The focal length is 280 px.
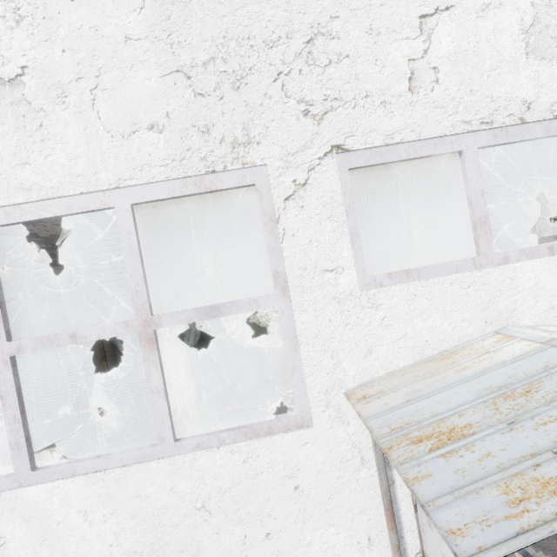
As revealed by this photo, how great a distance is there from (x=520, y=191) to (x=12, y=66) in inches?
304

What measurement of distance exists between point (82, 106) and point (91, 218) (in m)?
7.64

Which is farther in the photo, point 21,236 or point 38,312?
point 38,312

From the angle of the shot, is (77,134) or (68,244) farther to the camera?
(68,244)

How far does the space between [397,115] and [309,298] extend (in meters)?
1.94

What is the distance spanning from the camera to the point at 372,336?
2.64 meters

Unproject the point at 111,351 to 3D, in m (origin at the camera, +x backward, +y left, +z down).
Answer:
(-8.85, 5.30, 2.31)

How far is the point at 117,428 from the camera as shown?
30.5ft

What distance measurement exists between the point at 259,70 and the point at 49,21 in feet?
6.29

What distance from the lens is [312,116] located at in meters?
2.61

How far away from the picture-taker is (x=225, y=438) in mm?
2604

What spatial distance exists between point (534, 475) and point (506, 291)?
1.97 m

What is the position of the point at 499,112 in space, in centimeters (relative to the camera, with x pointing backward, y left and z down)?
(-270, -214, -161)

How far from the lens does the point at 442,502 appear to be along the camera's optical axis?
4.16 feet

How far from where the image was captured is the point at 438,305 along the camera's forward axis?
2.67m

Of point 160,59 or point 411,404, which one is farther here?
point 160,59

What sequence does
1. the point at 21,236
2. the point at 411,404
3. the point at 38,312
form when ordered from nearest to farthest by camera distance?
1. the point at 411,404
2. the point at 21,236
3. the point at 38,312

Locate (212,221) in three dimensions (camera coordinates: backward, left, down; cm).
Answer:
(-1214, 286, -249)

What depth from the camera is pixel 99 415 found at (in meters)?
8.88

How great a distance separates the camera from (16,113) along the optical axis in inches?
97.5

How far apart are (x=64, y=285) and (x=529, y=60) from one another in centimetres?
2498

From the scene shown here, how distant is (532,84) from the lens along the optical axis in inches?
107

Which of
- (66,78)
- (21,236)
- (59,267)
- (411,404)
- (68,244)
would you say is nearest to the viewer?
(411,404)
